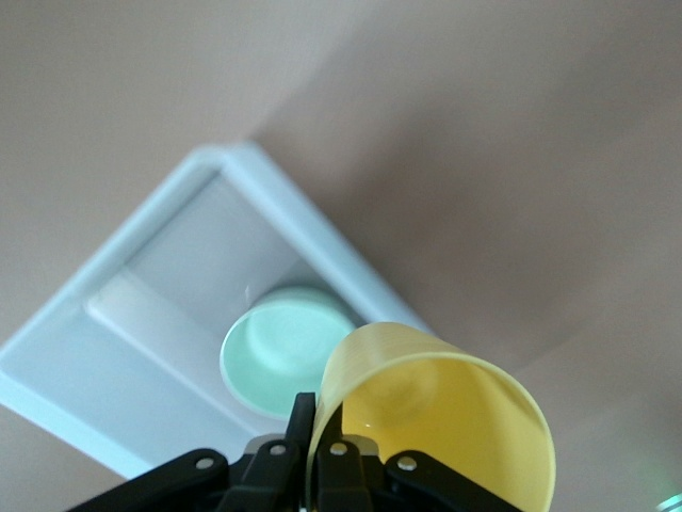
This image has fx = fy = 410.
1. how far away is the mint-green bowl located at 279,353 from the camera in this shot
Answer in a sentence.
It's about 391 mm away.
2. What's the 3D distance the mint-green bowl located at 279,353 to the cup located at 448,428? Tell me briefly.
Somewhere around 224 mm.
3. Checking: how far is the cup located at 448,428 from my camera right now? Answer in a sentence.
I'd say 196 mm.
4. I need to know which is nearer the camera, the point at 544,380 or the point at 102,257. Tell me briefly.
Looks like the point at 102,257.
